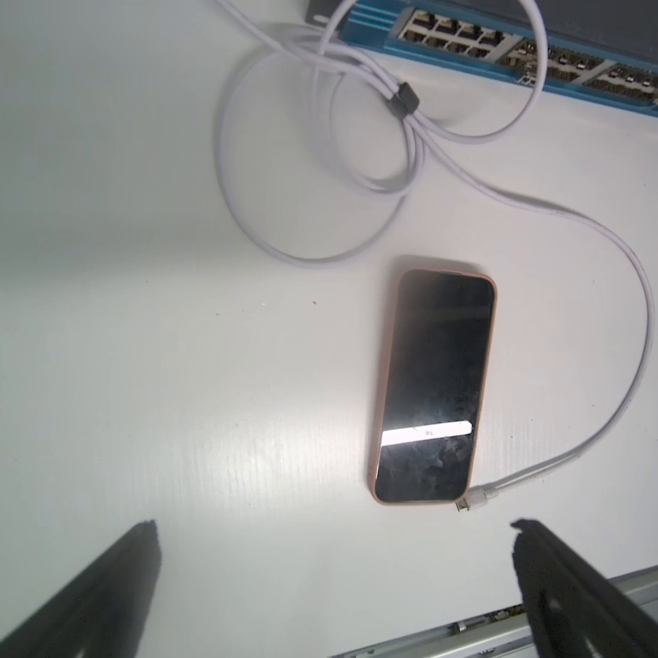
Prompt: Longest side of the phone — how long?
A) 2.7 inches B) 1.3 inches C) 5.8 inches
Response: C)

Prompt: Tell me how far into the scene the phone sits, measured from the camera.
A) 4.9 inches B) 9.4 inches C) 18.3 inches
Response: B)

